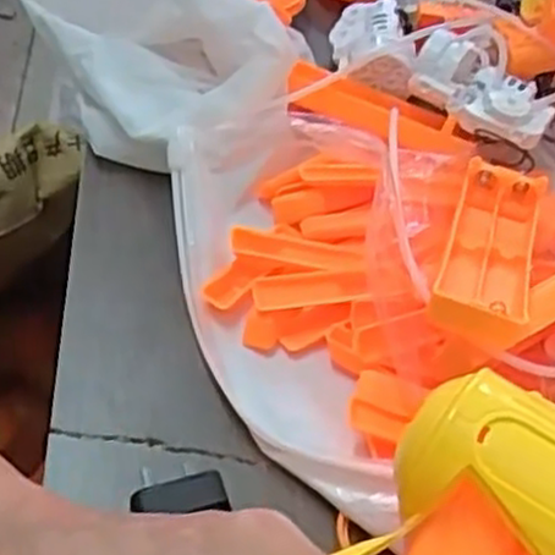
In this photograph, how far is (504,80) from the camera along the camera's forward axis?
16.73 inches

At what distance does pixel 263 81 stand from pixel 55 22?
0.11 m

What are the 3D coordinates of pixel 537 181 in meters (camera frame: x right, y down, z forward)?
(0.113, -0.042, 0.394)

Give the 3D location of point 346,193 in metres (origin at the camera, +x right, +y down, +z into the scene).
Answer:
(0.032, -0.039, 0.415)

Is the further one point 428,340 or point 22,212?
point 22,212

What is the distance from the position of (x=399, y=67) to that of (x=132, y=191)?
5.96 inches

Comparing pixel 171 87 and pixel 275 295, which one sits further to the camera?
pixel 171 87

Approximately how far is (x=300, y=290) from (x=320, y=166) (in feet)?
0.23

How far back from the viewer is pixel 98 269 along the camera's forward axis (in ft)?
1.29

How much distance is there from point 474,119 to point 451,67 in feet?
0.10

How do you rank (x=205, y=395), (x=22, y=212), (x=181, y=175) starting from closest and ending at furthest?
(x=205, y=395) < (x=181, y=175) < (x=22, y=212)

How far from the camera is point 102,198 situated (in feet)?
1.37

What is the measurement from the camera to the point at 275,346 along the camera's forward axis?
0.38m

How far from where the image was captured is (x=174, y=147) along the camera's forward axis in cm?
40.0

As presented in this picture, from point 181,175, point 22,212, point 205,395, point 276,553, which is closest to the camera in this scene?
point 276,553

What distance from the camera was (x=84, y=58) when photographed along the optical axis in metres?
0.43

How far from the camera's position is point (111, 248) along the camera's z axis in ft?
1.31

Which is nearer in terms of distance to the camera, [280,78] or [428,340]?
[428,340]

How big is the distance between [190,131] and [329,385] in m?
0.13

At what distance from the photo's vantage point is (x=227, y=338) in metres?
0.38

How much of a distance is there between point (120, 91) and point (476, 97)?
0.17m

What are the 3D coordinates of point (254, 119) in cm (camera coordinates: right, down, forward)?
(-1.0, -7.3, 41.1)

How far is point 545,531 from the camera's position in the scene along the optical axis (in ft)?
0.91
